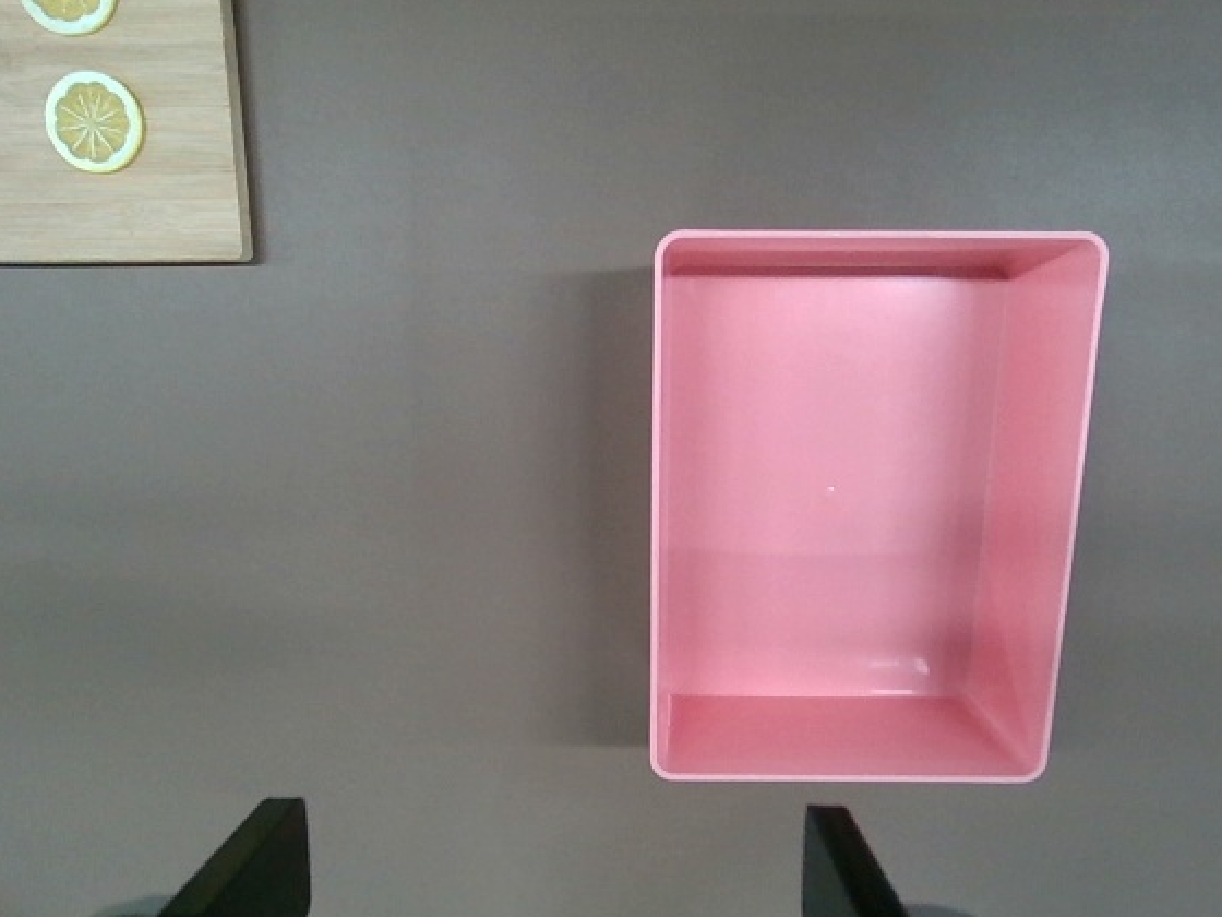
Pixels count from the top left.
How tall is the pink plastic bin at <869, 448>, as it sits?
9.2 centimetres

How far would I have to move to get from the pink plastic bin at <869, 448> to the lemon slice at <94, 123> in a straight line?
53.7 centimetres

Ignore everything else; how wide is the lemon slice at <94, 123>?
6.1 centimetres

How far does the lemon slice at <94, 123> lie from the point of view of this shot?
52.4 centimetres

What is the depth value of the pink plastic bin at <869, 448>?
56.5 centimetres

